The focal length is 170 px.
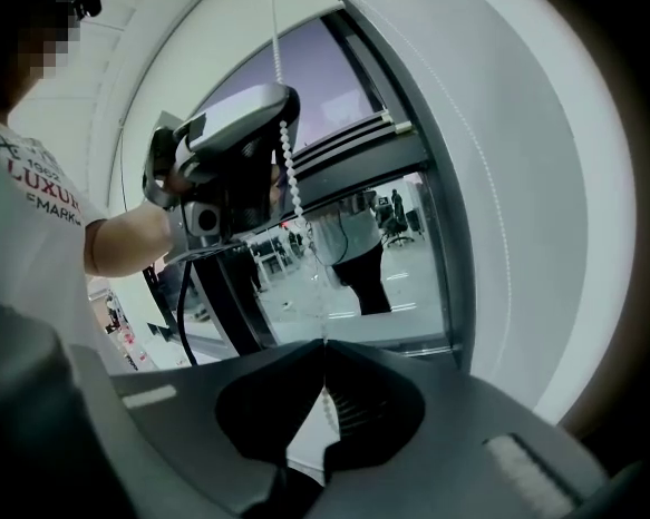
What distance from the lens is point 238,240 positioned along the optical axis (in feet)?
0.573

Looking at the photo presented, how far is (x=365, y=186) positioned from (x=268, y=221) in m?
0.303

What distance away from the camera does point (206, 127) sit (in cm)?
8.5

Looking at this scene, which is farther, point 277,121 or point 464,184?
point 464,184

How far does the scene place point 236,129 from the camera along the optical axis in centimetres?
8.8

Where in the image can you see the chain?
[290,164]

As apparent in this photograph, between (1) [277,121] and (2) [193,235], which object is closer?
(1) [277,121]

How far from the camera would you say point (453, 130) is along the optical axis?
184 millimetres

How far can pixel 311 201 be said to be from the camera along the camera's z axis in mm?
398

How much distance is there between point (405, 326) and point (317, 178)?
615 mm

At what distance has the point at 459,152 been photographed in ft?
0.639

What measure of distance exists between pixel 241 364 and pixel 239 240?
145 millimetres

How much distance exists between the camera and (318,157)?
0.356 metres

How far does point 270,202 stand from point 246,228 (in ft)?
0.127

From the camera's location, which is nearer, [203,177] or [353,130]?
[203,177]

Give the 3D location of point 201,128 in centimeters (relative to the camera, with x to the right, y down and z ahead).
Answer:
(-8.8, -9.2, 8.5)

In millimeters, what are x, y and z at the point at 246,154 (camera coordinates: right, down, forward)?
(-67, -90, 124)

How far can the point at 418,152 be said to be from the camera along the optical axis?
285 mm
